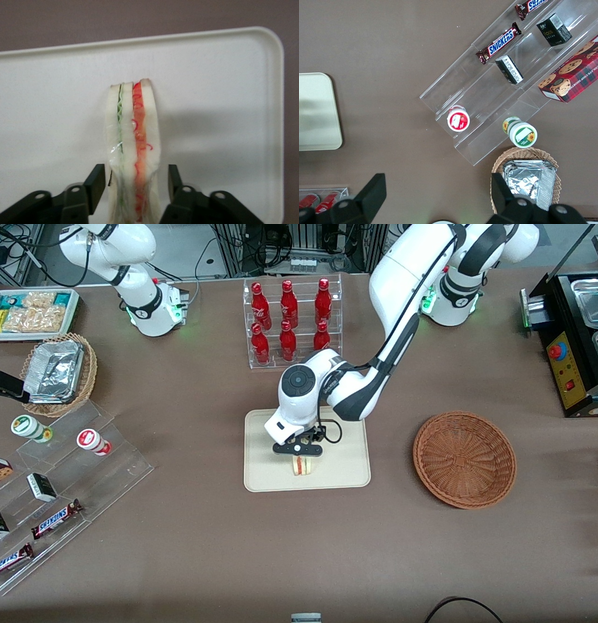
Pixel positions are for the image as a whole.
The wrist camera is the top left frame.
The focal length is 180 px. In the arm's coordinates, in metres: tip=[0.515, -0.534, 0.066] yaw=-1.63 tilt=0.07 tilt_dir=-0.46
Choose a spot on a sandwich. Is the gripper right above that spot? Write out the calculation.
Sandwich: pixel (133, 135)
Going straight down, the gripper lands at: (137, 172)
Gap right in the picture: about -0.003 m
Gap up in the picture: about 0.035 m
Picture right, in the arm's axes = (cos(yaw), sin(yaw)) = (cos(-1.63), sin(-1.63)) = (-0.059, -0.998)
Picture up, in the arm's axes = (-sin(yaw), cos(yaw)) = (0.998, -0.059)
Move = gap right * picture right + gap up * picture up = -0.003 * (-0.059, -0.998) + 0.035 * (0.998, -0.059) = (0.035, 0.001) m
Goal = tip + move = (0.515, -0.534) + (0.035, 0.001) = (0.550, -0.533) m
Length of the move = sqrt(0.035^2 + 0.001^2) = 0.035 m
Lined up (within 0.02 m)? 0.035 >= 0.02, so no
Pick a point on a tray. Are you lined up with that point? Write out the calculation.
Tray: pixel (224, 93)
Going straight down, the gripper lands at: (137, 172)
Gap right in the picture: about 0.103 m
Gap up in the picture: about 0.070 m
Picture right, in the arm's axes = (cos(yaw), sin(yaw)) = (cos(-1.63), sin(-1.63)) = (-0.059, -0.998)
Picture up, in the arm's axes = (-sin(yaw), cos(yaw)) = (0.998, -0.059)
Move = gap right * picture right + gap up * picture up = 0.103 * (-0.059, -0.998) + 0.070 * (0.998, -0.059) = (0.064, -0.107) m
Goal = tip + move = (0.515, -0.534) + (0.064, -0.107) = (0.579, -0.641) m
Length of the move = sqrt(0.064^2 + (-0.107)^2) = 0.125 m
Lined up (within 0.02 m)? 0.125 >= 0.02, so no
